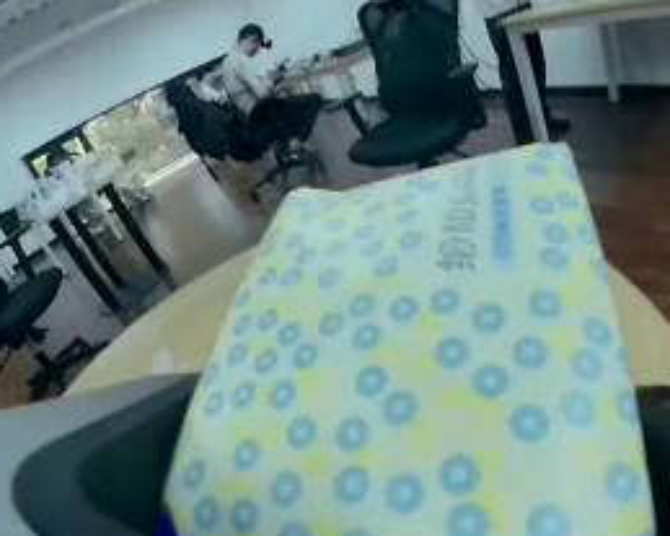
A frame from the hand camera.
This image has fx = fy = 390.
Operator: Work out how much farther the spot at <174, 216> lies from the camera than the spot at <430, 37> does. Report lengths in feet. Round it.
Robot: Approximately 7 ft.
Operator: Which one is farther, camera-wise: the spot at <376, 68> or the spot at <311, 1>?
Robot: Farther: the spot at <311, 1>
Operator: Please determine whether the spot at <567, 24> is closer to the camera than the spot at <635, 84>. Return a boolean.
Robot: True
